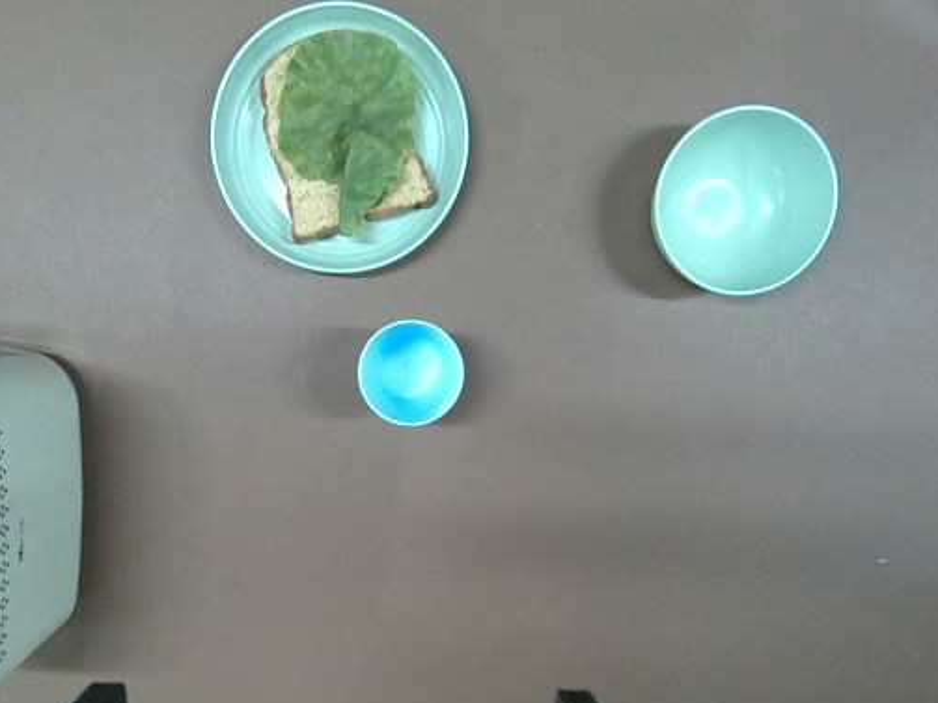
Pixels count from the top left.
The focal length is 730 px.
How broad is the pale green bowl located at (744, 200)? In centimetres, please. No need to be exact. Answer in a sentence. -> The breadth of the pale green bowl located at (744, 200) is about 13 centimetres.
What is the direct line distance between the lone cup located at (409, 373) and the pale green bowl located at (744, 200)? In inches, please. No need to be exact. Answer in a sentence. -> The lone cup located at (409, 373) and the pale green bowl located at (744, 200) are 12 inches apart.
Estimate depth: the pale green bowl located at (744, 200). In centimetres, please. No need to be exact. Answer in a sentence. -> The pale green bowl located at (744, 200) lies at roughly 57 centimetres from the camera.
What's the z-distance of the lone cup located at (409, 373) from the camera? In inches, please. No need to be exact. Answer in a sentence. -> The range from the camera to the lone cup located at (409, 373) is 24 inches.
